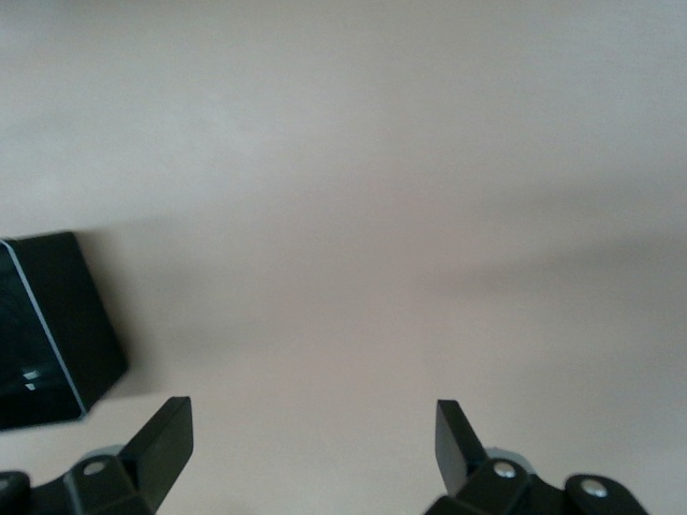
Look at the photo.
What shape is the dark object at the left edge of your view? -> It is boxy, with flat sides and straight edges.
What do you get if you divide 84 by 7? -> It's 12.
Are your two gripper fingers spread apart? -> Yes, they're apart.
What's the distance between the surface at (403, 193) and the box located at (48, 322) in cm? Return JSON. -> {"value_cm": 44.3}
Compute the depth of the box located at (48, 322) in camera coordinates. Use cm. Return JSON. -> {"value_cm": 48.6}
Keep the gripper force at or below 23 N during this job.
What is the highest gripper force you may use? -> The highest gripper force allowed is 23 N.
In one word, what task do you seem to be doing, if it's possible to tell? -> Unclear
